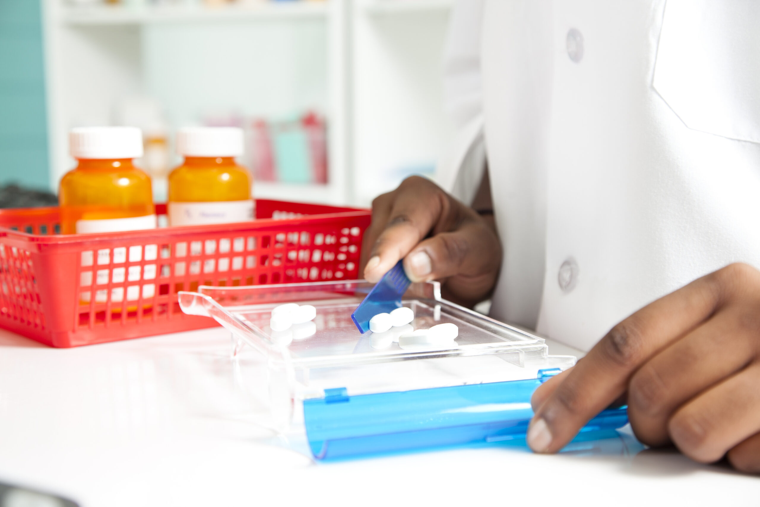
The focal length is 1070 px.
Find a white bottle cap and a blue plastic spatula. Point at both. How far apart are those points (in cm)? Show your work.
White bottle cap: pixel (105, 142), depth ≈ 61.8 cm
Blue plastic spatula: pixel (382, 297), depth ≈ 59.1 cm
Gap in the image plane ≈ 18.2 cm
Depth gap = 61.8 - 59.1 = 2.7 cm
Distance = √(gap in the image plane² + depth gap²) = √(18.2² + 2.7²) = 18.4 cm
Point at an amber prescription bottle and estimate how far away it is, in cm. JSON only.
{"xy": [106, 183], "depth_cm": 62.8}
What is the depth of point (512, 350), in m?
0.503
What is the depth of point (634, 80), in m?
0.570
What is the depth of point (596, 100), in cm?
60.1
